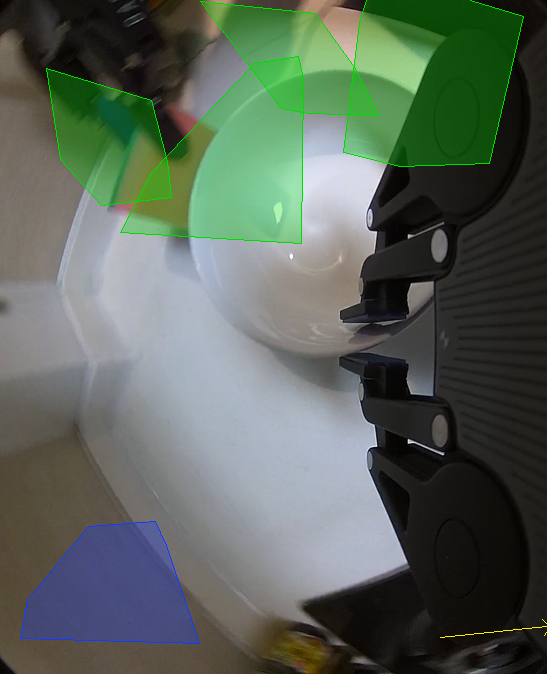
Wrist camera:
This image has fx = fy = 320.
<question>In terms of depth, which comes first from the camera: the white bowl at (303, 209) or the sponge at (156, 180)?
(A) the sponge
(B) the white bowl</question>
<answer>(A) the sponge</answer>
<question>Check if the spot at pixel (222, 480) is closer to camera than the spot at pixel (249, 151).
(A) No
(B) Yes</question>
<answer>(A) No</answer>
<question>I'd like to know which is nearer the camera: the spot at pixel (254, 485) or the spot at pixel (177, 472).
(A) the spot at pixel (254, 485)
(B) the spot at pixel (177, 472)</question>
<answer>(A) the spot at pixel (254, 485)</answer>
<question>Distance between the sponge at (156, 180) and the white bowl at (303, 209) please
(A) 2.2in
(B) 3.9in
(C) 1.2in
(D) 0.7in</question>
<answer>(B) 3.9in</answer>
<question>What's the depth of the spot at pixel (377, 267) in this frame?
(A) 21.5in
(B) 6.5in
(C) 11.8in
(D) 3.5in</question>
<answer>(D) 3.5in</answer>
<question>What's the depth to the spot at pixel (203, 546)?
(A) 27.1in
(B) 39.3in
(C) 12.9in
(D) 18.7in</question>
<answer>(C) 12.9in</answer>
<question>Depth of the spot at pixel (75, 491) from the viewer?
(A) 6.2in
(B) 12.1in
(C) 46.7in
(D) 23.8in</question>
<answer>(B) 12.1in</answer>
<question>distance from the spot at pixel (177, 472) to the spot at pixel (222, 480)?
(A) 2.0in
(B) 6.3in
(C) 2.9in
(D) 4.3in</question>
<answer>(C) 2.9in</answer>
